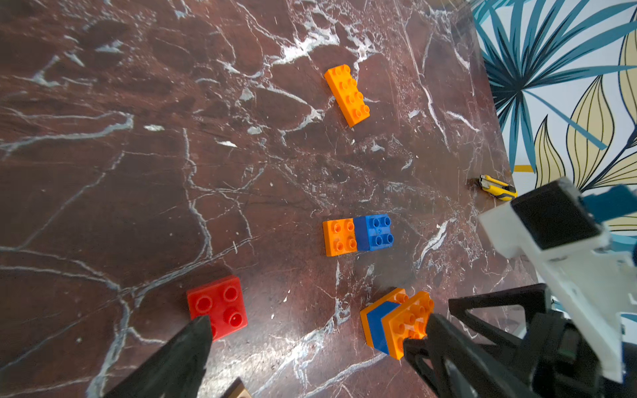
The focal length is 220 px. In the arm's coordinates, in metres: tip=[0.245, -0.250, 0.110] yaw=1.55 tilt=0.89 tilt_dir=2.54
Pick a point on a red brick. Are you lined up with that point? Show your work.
Red brick: pixel (217, 310)
Going straight down, the gripper lands at: (247, 294)
Gap right in the picture ≈ -0.026 m
Gap up in the picture ≈ -0.005 m
Picture right, in the arm's axes = (cos(yaw), sin(yaw)) = (cos(1.55), sin(1.55)) = (0.021, 1.000)
Picture up, in the arm's axes = (-sin(yaw), cos(yaw)) = (-1.000, 0.021)
Move = gap right × picture right + gap up × picture up = -0.026 × (0.021, 1.000) + (-0.005) × (-1.000, 0.021) = (0.004, -0.026) m
Target = tip + move = (0.245, -0.250) + (0.004, -0.026) = (0.249, -0.276) m
Length of the move = √(0.004² + (-0.026)²) = 0.026 m
Lined up (within 0.02 m)? 0.026 ≥ 0.02, so no
